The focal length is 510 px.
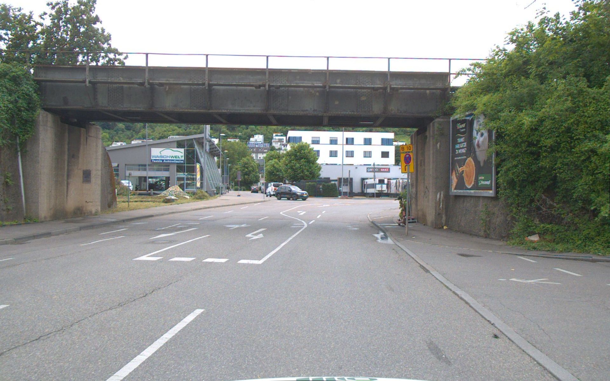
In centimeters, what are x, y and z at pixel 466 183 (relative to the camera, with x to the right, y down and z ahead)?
(556, -11, 1828)

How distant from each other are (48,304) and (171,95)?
15.8 metres

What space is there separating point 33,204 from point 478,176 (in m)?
17.3

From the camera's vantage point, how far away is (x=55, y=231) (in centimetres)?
1880

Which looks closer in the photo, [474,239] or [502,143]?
[502,143]

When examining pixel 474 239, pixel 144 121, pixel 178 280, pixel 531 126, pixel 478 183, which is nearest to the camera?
pixel 178 280

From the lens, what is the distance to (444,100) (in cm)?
2098

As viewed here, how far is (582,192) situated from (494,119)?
10.7 ft

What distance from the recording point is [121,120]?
24.6m

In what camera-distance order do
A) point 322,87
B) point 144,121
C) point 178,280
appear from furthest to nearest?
point 144,121 > point 322,87 > point 178,280

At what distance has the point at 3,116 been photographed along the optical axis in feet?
63.4

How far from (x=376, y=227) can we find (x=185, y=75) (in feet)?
34.3

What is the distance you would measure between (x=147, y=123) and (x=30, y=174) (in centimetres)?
618

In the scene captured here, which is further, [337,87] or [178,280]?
[337,87]

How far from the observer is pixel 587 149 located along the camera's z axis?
13.1 metres

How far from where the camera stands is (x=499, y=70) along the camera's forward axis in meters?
16.1

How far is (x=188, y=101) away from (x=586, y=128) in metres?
14.9

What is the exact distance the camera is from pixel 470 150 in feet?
58.4

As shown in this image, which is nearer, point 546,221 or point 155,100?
point 546,221

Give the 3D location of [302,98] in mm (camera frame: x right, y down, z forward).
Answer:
(-314, -3552, 21404)

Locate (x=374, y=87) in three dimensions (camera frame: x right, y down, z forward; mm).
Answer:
(2566, -3820, 20542)

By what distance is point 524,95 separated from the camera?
15.5 metres

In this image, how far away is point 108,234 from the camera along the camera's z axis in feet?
62.4
